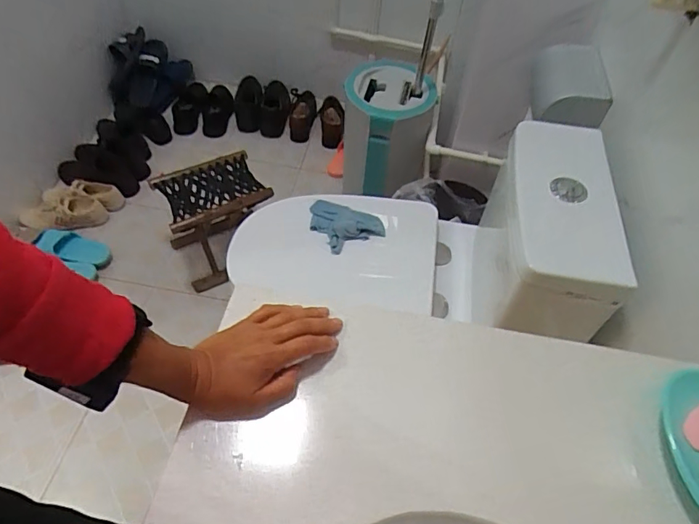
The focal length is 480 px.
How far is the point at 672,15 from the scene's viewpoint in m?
0.768

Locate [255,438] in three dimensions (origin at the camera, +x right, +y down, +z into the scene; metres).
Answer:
(-0.083, 0.157, 0.427)

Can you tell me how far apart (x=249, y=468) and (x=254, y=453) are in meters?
0.012

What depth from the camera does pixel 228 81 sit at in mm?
2106

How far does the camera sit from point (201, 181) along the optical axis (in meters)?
1.357

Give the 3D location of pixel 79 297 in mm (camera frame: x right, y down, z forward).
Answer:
(-190, 25, 339)

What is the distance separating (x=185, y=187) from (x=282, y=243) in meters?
0.392

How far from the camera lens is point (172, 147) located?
1.986 metres

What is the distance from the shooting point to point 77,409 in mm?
1189

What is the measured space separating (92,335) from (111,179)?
151.8 cm

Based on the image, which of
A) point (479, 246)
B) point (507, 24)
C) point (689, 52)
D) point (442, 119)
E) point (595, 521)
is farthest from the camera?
point (442, 119)

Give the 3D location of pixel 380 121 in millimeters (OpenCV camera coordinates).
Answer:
(93, -420, 1435)

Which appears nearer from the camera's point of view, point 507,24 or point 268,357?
point 268,357

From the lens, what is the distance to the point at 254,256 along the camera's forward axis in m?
1.164

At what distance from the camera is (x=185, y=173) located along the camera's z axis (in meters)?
1.352

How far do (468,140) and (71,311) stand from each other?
1.345m

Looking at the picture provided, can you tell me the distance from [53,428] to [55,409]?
0.156 ft

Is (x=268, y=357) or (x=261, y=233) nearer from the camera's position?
(x=268, y=357)

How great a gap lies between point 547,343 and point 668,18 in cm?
62.6

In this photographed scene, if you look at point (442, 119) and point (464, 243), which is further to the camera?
point (442, 119)

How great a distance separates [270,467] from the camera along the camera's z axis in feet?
1.362

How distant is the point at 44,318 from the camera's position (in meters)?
0.314

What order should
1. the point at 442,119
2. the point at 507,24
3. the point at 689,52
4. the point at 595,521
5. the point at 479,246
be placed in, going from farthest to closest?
1. the point at 442,119
2. the point at 507,24
3. the point at 479,246
4. the point at 689,52
5. the point at 595,521
